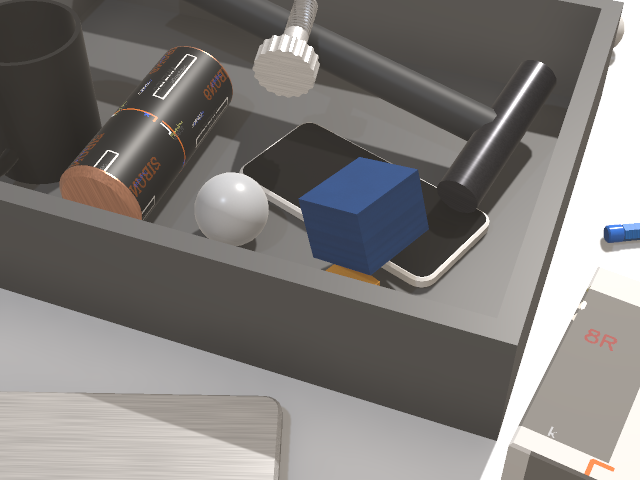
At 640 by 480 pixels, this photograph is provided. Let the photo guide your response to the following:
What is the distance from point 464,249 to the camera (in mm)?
576

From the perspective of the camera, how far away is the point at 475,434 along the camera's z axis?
0.498 m

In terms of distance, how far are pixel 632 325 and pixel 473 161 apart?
1.025 ft

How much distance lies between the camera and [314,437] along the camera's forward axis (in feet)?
1.631

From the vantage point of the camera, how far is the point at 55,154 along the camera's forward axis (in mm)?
613

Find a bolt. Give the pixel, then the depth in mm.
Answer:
(289, 55), 584 mm

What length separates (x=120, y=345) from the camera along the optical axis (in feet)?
1.768

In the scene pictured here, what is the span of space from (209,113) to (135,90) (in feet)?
0.156

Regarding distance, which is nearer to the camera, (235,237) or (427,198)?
(235,237)

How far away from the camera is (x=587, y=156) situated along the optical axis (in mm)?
648

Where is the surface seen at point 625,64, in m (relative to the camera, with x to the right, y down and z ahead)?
(0.220, -0.126, 0.720)

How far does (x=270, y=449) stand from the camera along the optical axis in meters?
0.478

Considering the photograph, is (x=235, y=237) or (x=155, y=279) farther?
(x=235, y=237)

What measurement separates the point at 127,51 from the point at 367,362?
35.0 centimetres

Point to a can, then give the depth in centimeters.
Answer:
[150, 135], 58.3 centimeters

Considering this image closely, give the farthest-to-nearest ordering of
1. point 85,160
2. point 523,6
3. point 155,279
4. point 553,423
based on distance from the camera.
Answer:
point 523,6, point 85,160, point 155,279, point 553,423

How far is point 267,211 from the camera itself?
57.5 centimetres

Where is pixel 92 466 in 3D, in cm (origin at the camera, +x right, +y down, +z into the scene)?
(-10.7, 10.7, 47.2)

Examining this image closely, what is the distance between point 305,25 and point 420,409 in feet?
0.826
